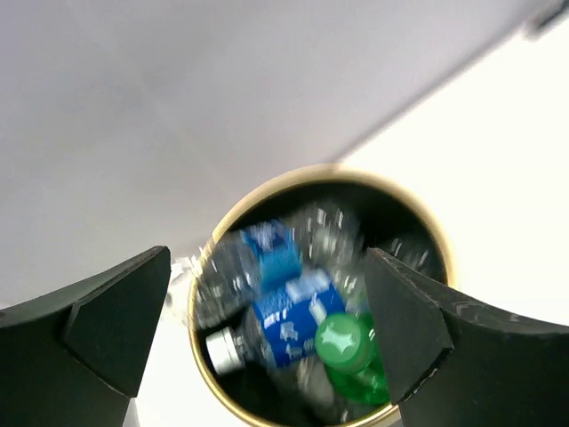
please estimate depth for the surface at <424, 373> Around 0.087m.
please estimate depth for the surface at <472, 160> Around 0.575m.
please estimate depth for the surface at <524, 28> Around 0.683m.
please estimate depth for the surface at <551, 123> Around 0.554m.
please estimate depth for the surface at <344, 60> Around 0.555m.
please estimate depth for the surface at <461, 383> Around 0.069m.
